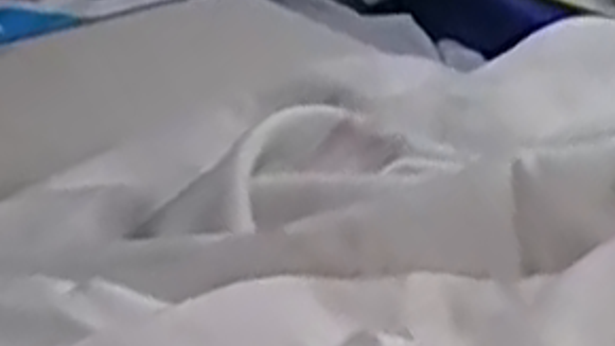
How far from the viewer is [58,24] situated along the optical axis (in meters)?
0.896

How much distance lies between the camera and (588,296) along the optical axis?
442mm

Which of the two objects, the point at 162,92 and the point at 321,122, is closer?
the point at 321,122

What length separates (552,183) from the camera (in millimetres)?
457

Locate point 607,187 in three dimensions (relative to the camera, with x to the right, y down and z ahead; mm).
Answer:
(95, 5, 457)

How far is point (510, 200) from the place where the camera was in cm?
46.4

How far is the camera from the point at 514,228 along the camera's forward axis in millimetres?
464

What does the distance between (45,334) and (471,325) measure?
0.443 feet

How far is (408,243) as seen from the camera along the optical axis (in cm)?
47.3

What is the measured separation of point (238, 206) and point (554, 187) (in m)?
0.118

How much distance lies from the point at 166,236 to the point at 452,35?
513 millimetres

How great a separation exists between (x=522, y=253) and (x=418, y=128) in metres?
0.119

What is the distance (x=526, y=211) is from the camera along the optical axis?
460mm

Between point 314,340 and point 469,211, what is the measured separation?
69 mm

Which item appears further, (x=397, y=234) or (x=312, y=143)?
(x=312, y=143)

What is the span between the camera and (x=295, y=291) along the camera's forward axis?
453 millimetres

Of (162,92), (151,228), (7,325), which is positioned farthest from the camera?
(162,92)

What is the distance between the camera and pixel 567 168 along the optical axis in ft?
1.496

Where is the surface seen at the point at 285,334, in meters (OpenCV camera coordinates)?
(-0.007, 0.049, 0.439)

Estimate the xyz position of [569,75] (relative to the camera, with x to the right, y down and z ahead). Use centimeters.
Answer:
(11.6, -4.3, 64.1)

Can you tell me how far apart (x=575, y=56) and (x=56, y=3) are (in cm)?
40.8

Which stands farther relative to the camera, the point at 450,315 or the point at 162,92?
the point at 162,92

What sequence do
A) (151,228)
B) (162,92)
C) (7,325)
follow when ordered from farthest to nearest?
1. (162,92)
2. (151,228)
3. (7,325)
